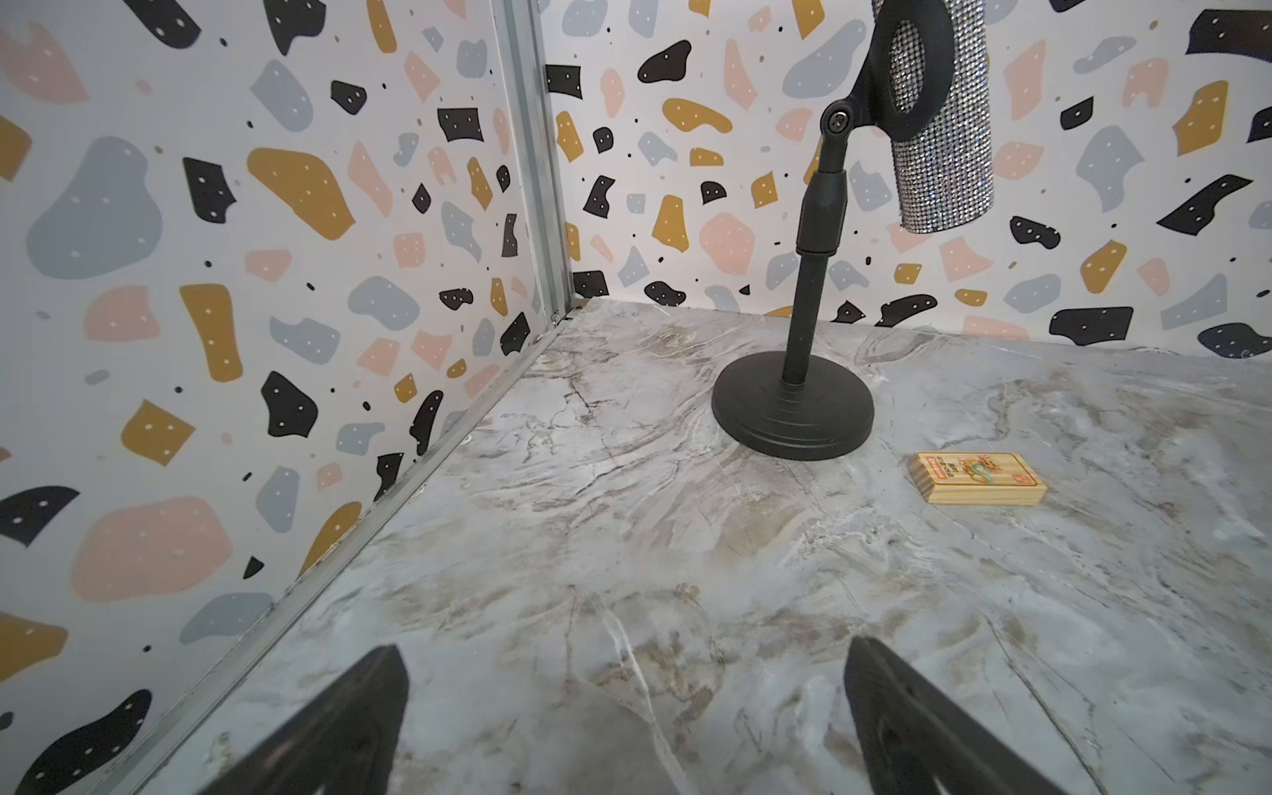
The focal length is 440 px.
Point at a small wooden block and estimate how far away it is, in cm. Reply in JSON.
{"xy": [956, 478], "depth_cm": 25.6}
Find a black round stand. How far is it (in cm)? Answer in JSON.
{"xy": [801, 423], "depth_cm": 29.9}
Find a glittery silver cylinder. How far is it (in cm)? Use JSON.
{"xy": [943, 163], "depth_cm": 21.4}
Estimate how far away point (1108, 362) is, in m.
0.360
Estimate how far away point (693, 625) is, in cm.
21.3
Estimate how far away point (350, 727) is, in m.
0.078
